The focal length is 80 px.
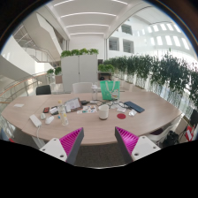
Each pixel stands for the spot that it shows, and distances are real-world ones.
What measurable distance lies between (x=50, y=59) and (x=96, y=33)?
5.65 metres

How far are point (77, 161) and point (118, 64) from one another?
491.8cm

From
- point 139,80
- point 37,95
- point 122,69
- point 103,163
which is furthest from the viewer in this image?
point 122,69

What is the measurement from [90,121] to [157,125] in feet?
2.10

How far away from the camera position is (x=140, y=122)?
2.018 feet

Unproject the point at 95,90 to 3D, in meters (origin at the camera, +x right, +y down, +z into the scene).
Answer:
(-0.040, -0.101, 0.968)

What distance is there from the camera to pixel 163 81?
190.2 cm

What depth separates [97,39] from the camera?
6.83m

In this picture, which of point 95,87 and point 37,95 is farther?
point 37,95

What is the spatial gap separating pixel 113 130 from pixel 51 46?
7395mm

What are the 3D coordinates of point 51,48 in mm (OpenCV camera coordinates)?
(-4154, -4424, 4649)

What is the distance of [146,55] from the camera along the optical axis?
2.37 metres

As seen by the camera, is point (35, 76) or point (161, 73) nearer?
point (161, 73)

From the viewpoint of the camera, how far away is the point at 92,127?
0.59 metres

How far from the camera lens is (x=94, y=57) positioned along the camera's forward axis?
117.08 inches

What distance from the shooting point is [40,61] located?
11.689 ft

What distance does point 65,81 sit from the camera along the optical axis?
3196 mm
